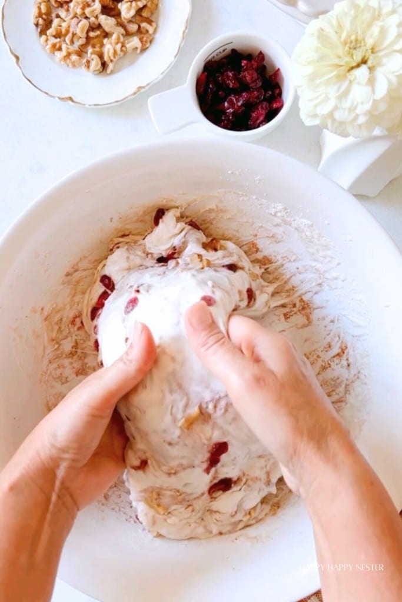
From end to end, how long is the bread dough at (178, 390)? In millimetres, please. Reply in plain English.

The true length of the bread dough at (178, 390), not its pixel size, is 259 mm.

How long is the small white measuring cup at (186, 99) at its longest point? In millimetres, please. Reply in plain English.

The span of the small white measuring cup at (186, 99) along its longest direction is 126 mm.

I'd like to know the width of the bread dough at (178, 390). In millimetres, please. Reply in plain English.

For the bread dough at (178, 390), the width is 135 mm.

